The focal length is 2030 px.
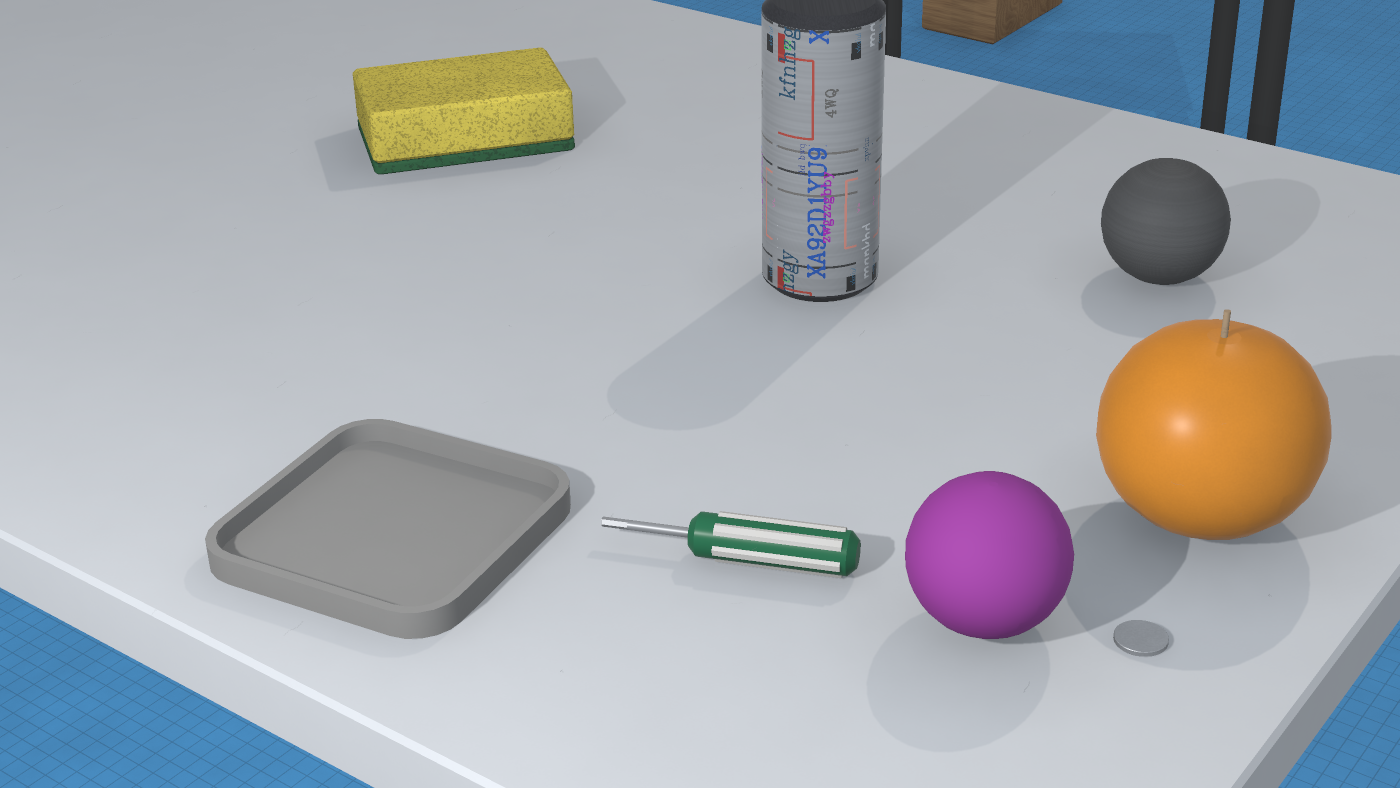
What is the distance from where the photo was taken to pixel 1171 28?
9.680 feet

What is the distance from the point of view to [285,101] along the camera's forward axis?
3.712ft

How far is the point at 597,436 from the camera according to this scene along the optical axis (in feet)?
2.676

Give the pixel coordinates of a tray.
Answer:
(390, 527)

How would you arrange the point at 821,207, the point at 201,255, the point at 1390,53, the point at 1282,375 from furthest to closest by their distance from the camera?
the point at 1390,53, the point at 201,255, the point at 821,207, the point at 1282,375

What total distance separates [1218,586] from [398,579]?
0.291 metres

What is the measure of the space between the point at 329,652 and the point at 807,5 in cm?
34.5

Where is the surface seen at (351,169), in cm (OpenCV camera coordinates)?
(-18.0, -11.6, 104.9)

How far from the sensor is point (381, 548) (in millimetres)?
744

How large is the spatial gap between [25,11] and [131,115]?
0.204 metres

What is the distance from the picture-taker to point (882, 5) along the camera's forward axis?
2.829ft

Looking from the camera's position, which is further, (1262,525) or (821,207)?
(821,207)

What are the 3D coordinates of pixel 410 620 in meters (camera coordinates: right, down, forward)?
(-0.099, 0.078, 0.698)

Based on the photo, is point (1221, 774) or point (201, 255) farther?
point (201, 255)

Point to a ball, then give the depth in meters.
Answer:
[989,555], 0.662 meters

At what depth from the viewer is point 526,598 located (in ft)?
2.366

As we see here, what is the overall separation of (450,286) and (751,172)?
0.186 metres

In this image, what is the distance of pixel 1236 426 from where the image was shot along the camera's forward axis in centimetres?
69.9

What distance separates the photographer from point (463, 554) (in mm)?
740
